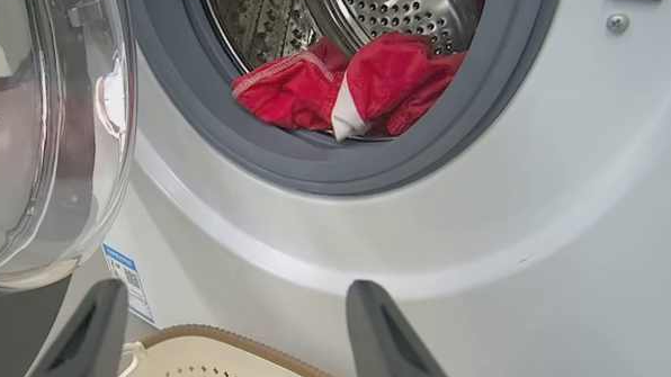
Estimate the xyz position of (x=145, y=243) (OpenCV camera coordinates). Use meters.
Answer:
(-0.216, 0.062, 0.607)

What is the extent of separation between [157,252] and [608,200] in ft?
1.47

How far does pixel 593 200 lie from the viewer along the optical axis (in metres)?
0.32

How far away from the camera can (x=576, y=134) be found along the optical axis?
32.7 cm

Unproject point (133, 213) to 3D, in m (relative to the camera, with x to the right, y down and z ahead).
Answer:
(-0.223, 0.026, 0.588)

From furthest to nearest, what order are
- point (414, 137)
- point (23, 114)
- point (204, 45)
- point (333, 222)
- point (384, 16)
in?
point (384, 16), point (204, 45), point (333, 222), point (414, 137), point (23, 114)

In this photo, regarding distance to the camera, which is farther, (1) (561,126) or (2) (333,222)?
(2) (333,222)

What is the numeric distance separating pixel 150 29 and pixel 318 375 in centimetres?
34.1

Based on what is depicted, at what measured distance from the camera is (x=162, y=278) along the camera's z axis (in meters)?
0.62

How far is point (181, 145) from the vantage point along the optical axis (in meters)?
0.52

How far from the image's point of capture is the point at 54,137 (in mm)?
290

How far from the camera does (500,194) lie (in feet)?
1.20

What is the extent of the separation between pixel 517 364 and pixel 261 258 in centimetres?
22.6

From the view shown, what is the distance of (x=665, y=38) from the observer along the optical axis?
0.29 meters

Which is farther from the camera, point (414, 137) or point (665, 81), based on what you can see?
point (414, 137)

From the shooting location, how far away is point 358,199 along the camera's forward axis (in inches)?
17.02

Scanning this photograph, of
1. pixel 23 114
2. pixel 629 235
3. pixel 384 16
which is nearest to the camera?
pixel 23 114

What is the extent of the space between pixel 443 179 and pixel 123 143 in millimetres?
209

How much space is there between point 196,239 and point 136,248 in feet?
0.42

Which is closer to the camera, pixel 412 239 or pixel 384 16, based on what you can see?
pixel 412 239

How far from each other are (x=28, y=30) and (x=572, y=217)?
0.31 meters

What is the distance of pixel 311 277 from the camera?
1.569 feet

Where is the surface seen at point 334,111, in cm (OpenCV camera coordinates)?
(-0.2, -6.3, 48.1)
